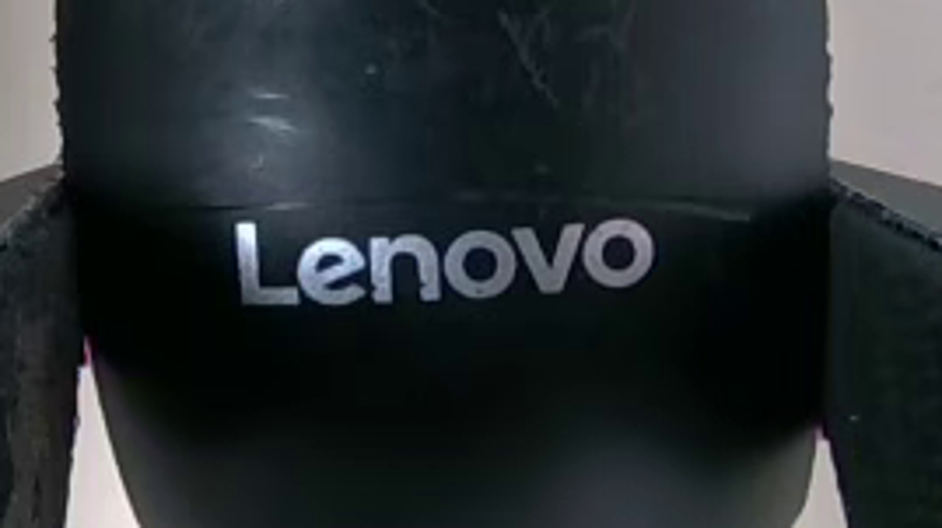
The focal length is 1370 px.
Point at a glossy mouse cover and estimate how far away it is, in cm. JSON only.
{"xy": [446, 71], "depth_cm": 8.8}
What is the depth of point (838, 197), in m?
0.094
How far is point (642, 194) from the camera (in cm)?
8.7
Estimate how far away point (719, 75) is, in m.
0.090
